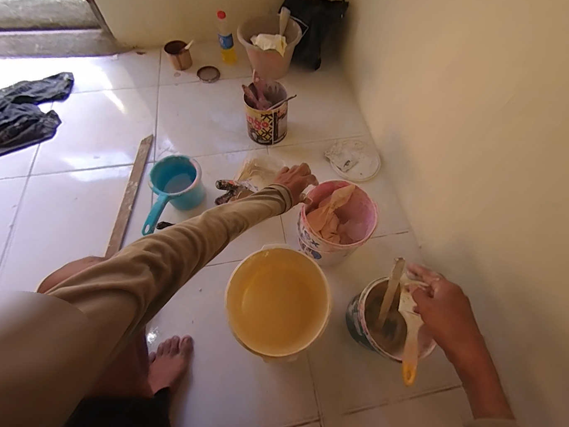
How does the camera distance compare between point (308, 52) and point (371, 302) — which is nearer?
point (371, 302)

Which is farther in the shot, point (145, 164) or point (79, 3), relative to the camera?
point (79, 3)

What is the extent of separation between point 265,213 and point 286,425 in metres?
0.50

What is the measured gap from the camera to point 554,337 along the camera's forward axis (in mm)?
555

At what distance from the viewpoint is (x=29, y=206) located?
2.524 feet

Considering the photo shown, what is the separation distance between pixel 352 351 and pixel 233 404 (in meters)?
0.34

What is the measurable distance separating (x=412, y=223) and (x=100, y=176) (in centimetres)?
103.5

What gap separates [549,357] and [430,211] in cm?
41.2

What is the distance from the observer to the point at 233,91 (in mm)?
1017

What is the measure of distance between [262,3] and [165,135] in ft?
2.28

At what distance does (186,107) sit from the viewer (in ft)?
3.19

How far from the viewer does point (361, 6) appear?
93.8 centimetres

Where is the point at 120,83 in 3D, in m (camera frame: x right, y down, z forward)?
(-0.751, -0.600, 1.108)

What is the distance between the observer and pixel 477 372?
265 millimetres

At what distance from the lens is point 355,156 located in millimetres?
887

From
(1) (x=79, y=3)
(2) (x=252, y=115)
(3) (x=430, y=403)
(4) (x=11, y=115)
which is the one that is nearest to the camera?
(3) (x=430, y=403)

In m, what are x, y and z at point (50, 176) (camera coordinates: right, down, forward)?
(-0.784, -0.126, 0.808)

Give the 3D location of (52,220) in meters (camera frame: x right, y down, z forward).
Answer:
(-0.752, 0.022, 0.782)

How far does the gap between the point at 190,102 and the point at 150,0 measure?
0.47 m

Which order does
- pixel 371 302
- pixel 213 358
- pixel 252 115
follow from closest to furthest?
pixel 213 358
pixel 371 302
pixel 252 115

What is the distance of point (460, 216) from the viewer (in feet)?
2.21

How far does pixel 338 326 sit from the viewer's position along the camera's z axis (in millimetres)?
734

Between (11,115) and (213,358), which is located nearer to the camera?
(213,358)
